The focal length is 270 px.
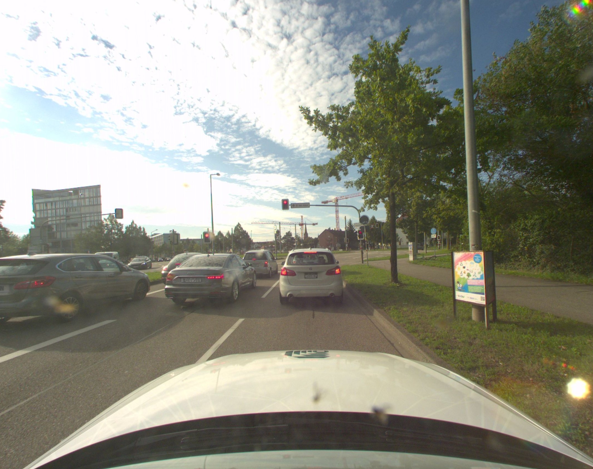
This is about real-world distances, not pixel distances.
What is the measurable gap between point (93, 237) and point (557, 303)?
7865 centimetres

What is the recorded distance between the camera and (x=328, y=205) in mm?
24991

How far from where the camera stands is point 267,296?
351 inches

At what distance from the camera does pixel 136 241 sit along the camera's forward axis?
258 ft

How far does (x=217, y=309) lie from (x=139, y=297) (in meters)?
3.42

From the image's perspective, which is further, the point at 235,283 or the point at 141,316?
the point at 235,283

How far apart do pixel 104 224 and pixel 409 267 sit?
7961 cm

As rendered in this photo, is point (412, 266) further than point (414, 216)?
No

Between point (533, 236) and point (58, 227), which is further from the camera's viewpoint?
point (58, 227)

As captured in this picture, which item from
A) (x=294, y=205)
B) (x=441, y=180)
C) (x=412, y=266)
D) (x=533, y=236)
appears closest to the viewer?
(x=441, y=180)

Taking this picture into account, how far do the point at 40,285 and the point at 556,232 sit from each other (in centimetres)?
1423

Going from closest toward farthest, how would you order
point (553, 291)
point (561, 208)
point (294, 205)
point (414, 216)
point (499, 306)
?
point (499, 306)
point (553, 291)
point (561, 208)
point (294, 205)
point (414, 216)

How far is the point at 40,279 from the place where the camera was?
580 centimetres

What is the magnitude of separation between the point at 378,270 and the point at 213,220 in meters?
19.8

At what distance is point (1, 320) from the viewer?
20.2ft

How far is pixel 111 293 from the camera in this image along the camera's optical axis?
24.7 ft

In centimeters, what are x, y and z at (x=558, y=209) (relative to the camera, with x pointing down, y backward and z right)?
(-79, -867, 865)

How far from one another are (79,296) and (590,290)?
12349mm

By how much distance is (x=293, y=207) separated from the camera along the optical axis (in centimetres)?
2493

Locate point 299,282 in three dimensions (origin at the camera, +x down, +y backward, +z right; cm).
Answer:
(125, -702, 8)

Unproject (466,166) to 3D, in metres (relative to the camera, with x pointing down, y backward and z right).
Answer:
(-1.18, -4.72, 3.00)

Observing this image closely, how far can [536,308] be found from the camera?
511 cm

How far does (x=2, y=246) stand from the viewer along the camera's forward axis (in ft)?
173
